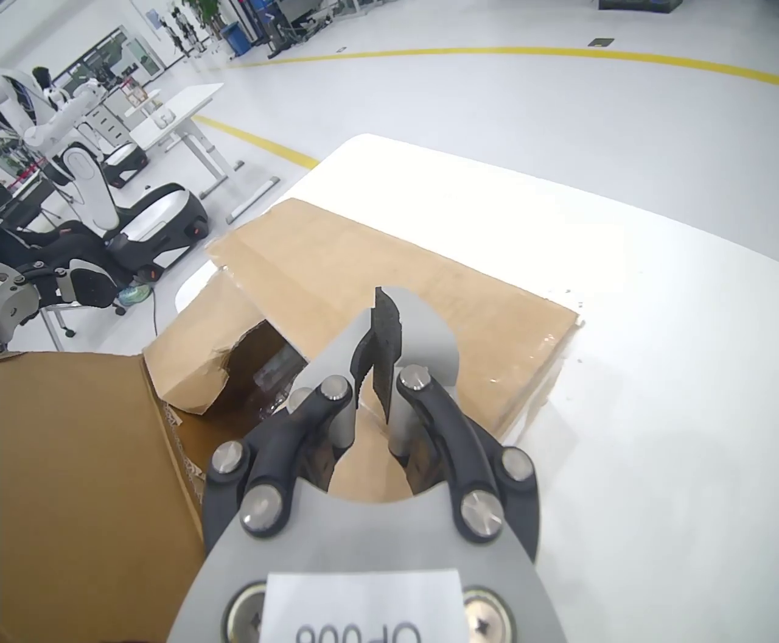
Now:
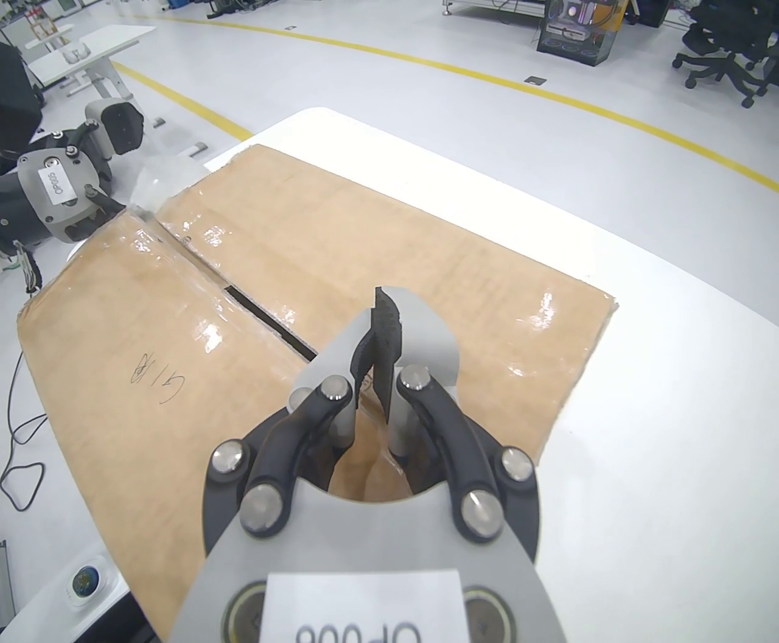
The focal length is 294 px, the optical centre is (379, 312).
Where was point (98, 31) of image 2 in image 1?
[179, 94]
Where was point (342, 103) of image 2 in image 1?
[394, 113]
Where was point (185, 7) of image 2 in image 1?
[248, 52]
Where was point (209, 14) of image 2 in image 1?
[269, 55]
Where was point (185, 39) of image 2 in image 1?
[252, 83]
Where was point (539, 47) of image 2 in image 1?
[601, 5]
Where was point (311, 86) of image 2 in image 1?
[364, 103]
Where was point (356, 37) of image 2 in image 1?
[402, 43]
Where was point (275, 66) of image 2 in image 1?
[331, 91]
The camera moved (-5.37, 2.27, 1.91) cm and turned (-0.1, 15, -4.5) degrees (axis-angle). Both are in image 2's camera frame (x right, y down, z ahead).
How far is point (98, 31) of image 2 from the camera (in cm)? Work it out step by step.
Match in image 1: (179, 94)
Lens distortion: too large to triangulate
Depth by eye ≈ 141.7 cm
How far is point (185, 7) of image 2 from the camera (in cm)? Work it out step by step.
Match in image 1: (248, 52)
Lens distortion: too large to triangulate
Depth by eye ≈ 404.1 cm
